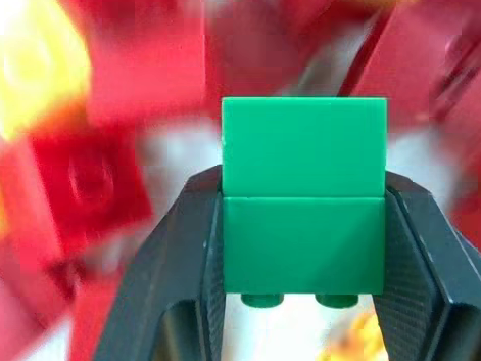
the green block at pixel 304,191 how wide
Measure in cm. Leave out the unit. 3
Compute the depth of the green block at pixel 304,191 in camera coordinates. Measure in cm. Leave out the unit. 8
